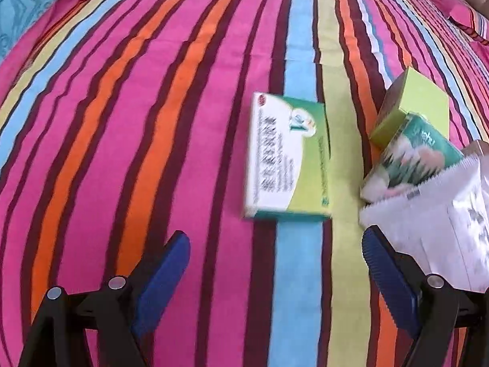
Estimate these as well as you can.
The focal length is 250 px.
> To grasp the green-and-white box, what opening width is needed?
5.2 cm
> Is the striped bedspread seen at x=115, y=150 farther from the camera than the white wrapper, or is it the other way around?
the striped bedspread
